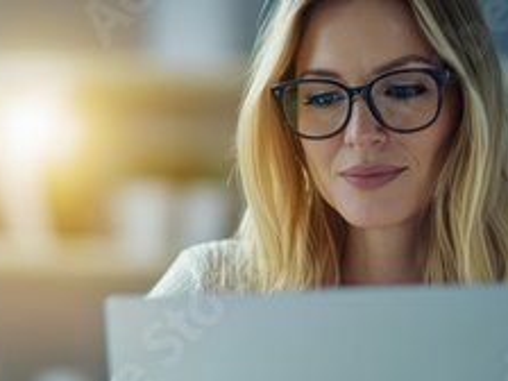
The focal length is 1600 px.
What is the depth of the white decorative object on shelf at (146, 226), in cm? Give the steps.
Edges: (143, 177), (143, 263)
Real size: about 18.4 cm
Apparent size = 263 - 177 = 86 px
Depth = focal length * real size / apparent size = 1600 * 18.4 / 86 = 342.3 cm
